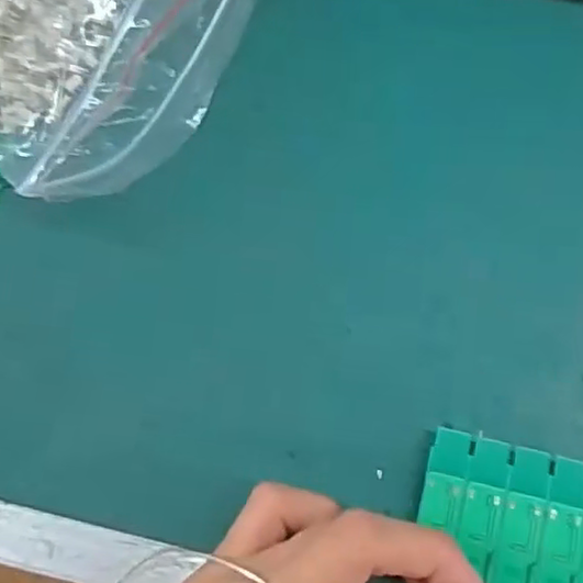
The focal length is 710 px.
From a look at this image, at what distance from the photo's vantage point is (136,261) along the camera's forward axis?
11.51 inches

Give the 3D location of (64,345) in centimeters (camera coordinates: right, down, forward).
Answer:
(-8.9, 2.0, 28.8)

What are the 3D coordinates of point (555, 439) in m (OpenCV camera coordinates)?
(0.096, 0.053, 0.255)

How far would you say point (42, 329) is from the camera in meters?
0.289

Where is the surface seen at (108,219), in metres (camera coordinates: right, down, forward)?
(-0.074, -0.030, 0.292)

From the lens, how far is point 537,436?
0.256 metres

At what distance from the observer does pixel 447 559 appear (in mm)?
213

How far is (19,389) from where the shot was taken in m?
0.283

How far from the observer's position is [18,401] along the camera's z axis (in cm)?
28.2

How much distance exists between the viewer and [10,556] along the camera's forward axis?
26.2cm

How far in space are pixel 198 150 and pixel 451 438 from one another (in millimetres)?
152

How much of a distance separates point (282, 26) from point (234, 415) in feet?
0.534

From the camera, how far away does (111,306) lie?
0.290 metres

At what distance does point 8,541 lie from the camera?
26.3cm

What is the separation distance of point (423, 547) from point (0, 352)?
178 millimetres
